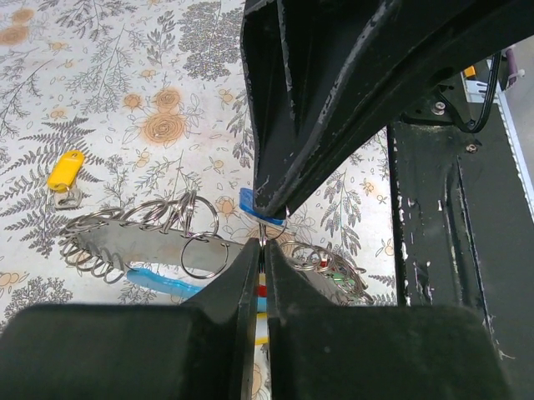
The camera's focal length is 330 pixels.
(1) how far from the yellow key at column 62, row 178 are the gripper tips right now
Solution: That's about 0.249 m.
